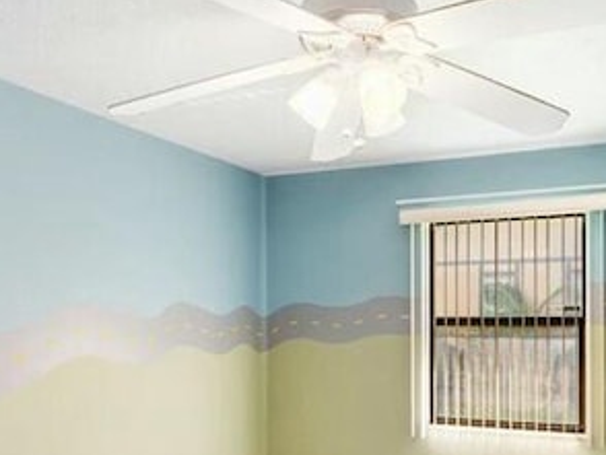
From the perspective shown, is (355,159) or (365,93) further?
(355,159)

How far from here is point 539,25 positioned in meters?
1.42

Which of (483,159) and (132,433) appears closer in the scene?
(132,433)

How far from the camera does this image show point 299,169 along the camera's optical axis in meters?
4.15

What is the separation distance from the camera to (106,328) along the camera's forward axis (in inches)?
119

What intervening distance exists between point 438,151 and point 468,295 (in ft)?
2.72

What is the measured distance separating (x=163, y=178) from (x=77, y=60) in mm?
1037

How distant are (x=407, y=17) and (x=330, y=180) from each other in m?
2.63

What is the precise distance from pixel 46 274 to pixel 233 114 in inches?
41.6

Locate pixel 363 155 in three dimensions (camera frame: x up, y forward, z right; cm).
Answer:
(39, 381, 36)

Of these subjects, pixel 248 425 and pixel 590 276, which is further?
pixel 248 425

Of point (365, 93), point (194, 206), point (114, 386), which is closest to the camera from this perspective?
point (365, 93)

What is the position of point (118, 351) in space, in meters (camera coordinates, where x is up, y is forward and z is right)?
(-0.58, 3.07, -0.84)

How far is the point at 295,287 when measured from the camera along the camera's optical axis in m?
4.15

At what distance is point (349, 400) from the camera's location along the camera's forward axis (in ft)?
12.8

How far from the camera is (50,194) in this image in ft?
9.30

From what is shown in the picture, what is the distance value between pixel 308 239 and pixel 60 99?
172 cm

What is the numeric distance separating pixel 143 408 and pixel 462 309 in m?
1.82

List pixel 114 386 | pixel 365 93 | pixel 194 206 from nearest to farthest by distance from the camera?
1. pixel 365 93
2. pixel 114 386
3. pixel 194 206

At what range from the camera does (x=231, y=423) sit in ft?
12.6

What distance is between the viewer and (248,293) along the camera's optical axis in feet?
13.4

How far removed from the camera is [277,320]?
4184 millimetres

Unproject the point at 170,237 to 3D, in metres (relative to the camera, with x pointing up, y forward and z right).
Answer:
(-0.07, 3.46, -0.67)
